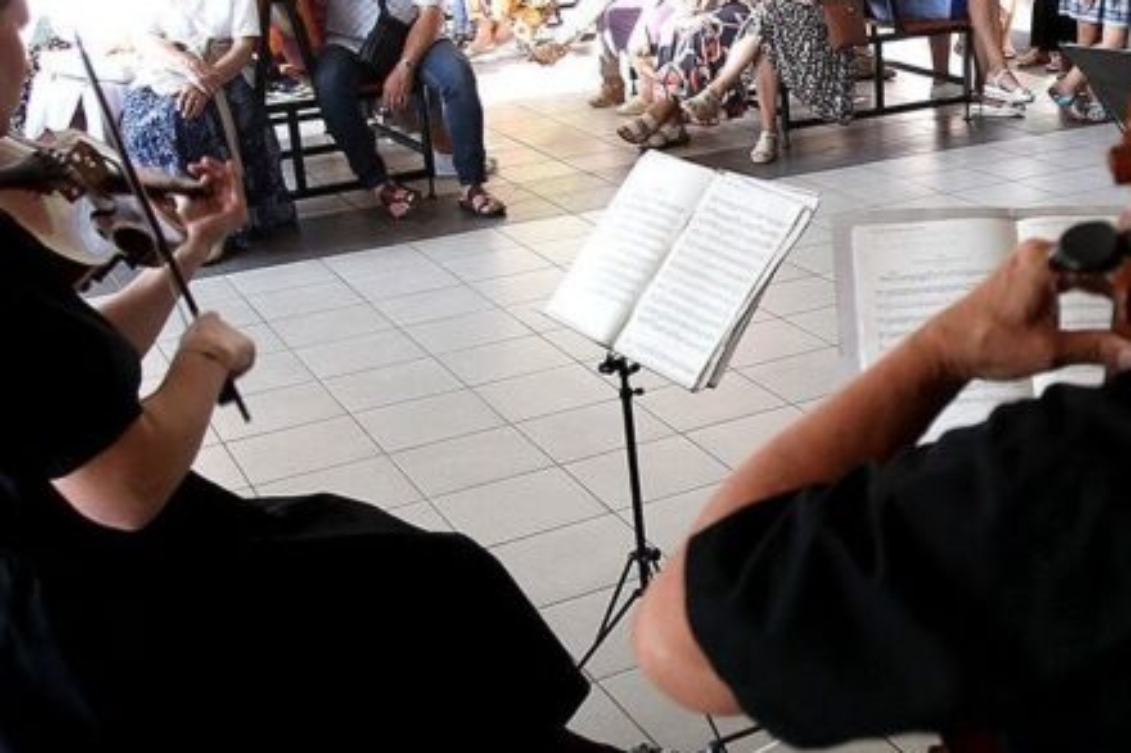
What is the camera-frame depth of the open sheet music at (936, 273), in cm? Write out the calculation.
Opposite edges: (842, 320), (1112, 319)
Real size across the view ≈ 31.1 cm
Size in the image = sqrt((1112 - 842)^2 + (320 - 319)^2) = 270 px
Focal length ≈ 1540 px
Distance = focal length * real size / size in the image = 1540 * 31.1 / 270 = 177.4 cm
